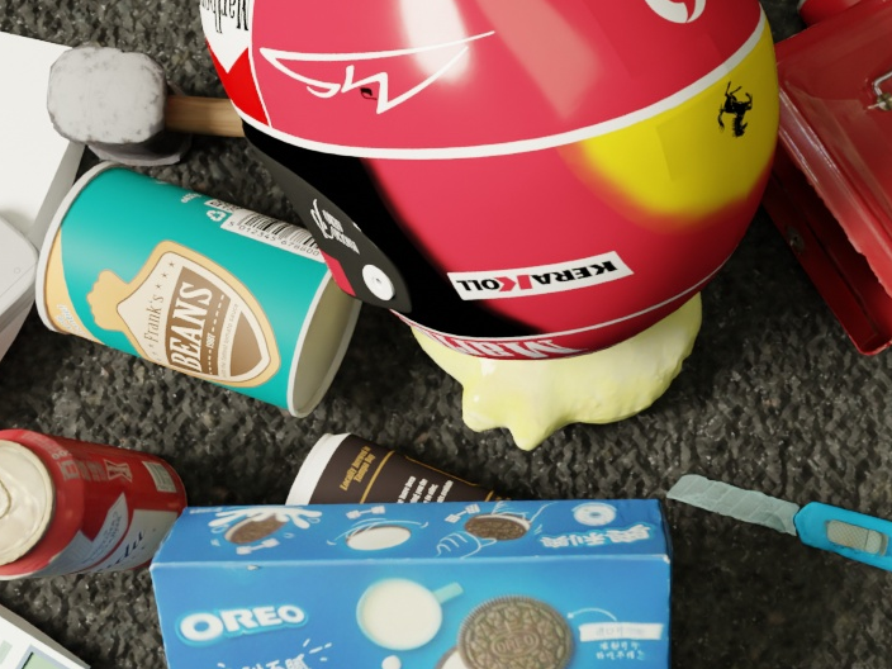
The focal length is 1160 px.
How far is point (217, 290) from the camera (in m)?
0.587
